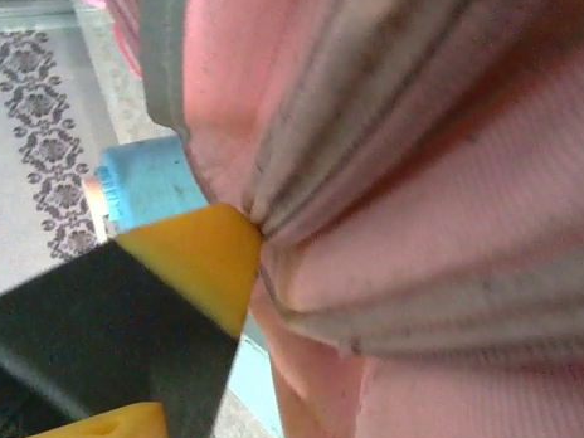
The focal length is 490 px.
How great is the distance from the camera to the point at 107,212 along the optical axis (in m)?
0.31

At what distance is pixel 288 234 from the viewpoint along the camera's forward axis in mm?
128

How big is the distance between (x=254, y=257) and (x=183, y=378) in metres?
0.04

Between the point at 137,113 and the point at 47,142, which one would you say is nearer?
the point at 137,113

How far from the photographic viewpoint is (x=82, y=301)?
0.11 metres

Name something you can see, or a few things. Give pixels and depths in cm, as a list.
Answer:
- yellow-tipped black wedge (191,264): 11.8 cm

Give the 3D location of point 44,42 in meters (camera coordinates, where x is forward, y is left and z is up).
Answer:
(0.633, 0.317, 0.227)

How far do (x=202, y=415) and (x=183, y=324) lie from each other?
2.0 cm

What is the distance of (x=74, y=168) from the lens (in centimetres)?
61.7

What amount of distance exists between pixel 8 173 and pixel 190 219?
1.826 feet

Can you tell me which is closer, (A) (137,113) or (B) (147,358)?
(B) (147,358)

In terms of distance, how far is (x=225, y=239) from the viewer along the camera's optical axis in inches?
5.00

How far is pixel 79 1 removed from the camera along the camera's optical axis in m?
0.57

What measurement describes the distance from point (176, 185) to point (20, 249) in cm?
36.4

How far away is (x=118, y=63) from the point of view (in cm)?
47.7

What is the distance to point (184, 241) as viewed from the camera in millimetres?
121

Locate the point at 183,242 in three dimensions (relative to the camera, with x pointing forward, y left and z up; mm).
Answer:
(121, 27, -6)

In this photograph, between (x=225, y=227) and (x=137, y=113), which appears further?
(x=137, y=113)
